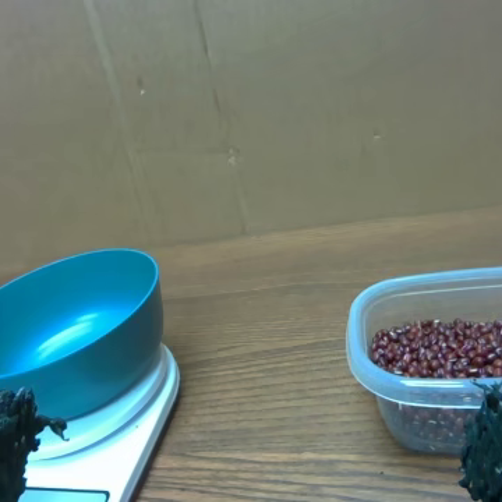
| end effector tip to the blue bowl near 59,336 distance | 14.3 inches |
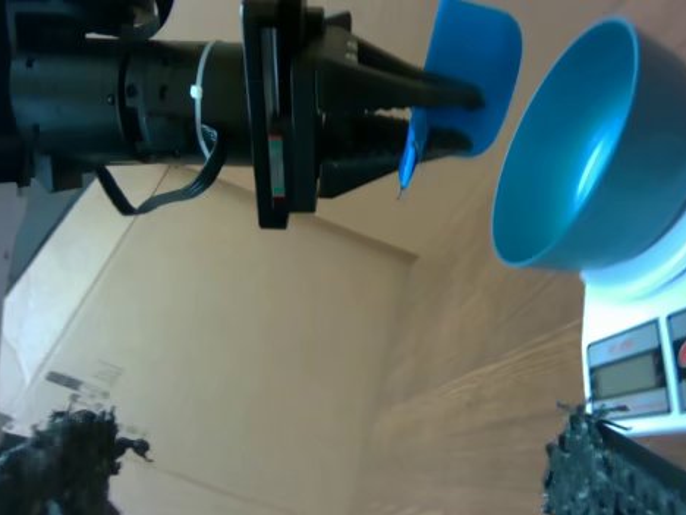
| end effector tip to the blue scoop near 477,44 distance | 7.5 inches |
